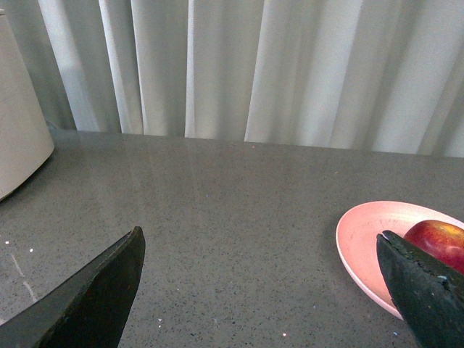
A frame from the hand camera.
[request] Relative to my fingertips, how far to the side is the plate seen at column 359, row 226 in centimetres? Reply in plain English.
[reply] The lateral move that lines the hand up with the plate is 19.4 centimetres to the right.
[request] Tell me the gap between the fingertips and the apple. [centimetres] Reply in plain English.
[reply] Measured at the fingertips, my distance to the apple is 34.4 centimetres.
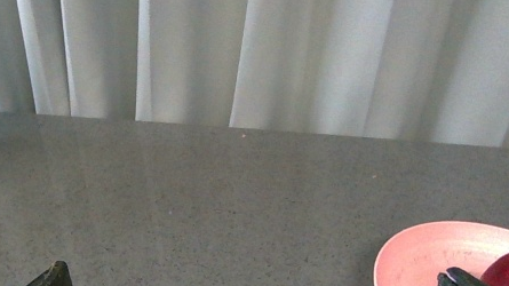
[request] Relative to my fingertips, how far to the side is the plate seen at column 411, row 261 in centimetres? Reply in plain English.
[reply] The lateral move that lines the hand up with the plate is 19.4 centimetres to the right.
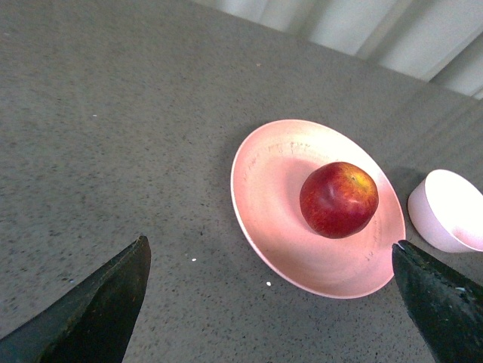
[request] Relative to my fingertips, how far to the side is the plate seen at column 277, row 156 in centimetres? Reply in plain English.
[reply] The lateral move that lines the hand up with the plate is 3.8 centimetres to the right.
